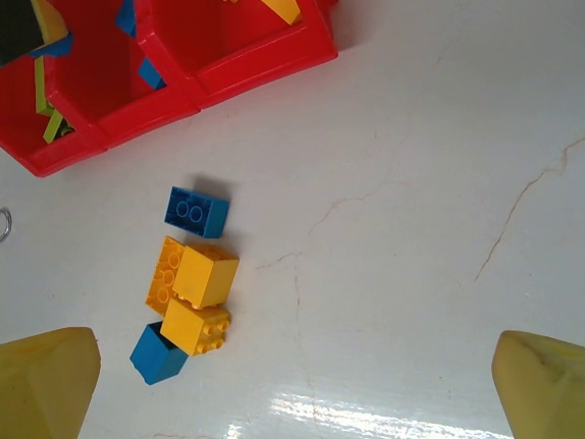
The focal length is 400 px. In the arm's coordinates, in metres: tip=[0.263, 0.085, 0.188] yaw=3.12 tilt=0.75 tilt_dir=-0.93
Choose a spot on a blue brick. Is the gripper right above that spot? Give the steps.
Blue brick: at (198, 212)
Where the gripper would land: (437, 286)
Offset right in the picture ≈ -0.182 m
Offset up in the picture ≈ 0.050 m
Picture right, in the arm's axes = (cos(yaw), sin(yaw)) = (cos(3.12), sin(3.12)) = (-1.000, 0.022)
Picture up, in the arm's axes = (-sin(yaw), cos(yaw)) = (-0.022, -1.000)
Move = offset right · picture right + offset up · picture up = -0.182 · (-1.000, 0.022) + 0.050 · (-0.022, -1.000) = (0.181, -0.054) m
Goal = tip + move = (0.263, 0.085) + (0.181, -0.054) = (0.444, 0.031) m
Length of the move = √(0.181² + (-0.054)²) = 0.189 m
Lined up (within 0.02 m)? 0.189 ≥ 0.02, so no
